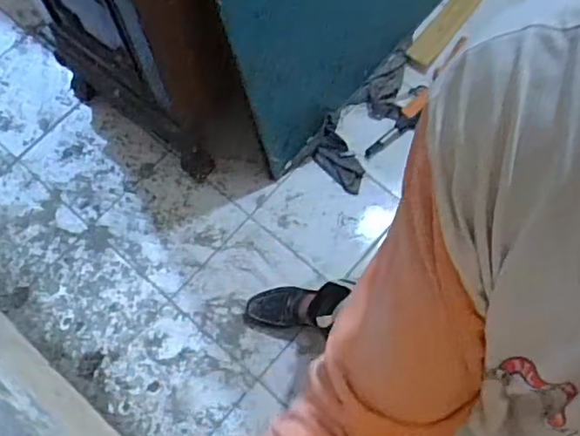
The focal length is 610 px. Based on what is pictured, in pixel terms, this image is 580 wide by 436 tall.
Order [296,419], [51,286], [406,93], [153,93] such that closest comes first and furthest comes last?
[296,419] < [153,93] < [51,286] < [406,93]

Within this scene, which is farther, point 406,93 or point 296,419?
point 406,93

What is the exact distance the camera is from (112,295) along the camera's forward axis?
1567 millimetres

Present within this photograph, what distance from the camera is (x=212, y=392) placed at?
4.841 feet

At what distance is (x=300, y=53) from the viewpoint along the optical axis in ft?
5.266

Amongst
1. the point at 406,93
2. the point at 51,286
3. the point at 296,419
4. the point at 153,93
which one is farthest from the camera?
the point at 406,93

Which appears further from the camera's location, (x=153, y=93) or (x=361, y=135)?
(x=361, y=135)

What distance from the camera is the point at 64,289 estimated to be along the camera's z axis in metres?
1.567

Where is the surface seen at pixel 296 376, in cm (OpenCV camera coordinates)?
(1.6, 39.0, 149.5)

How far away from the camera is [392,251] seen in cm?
38.6

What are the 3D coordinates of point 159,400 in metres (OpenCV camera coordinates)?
(-0.315, 0.442, 1.465)

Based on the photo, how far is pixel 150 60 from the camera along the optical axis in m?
1.339

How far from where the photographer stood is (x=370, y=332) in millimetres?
398

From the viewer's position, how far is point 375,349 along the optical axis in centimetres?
39.8

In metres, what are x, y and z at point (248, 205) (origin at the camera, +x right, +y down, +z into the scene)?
(-0.113, -0.034, 1.649)

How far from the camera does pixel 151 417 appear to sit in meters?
1.455

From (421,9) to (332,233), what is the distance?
2.588 ft

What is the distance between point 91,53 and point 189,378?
2.675 ft

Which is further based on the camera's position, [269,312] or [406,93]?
[406,93]

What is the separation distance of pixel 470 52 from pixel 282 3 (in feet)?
3.941

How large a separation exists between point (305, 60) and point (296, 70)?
3.6 centimetres

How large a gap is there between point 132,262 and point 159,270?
80mm

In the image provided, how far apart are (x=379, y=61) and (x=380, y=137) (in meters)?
0.341
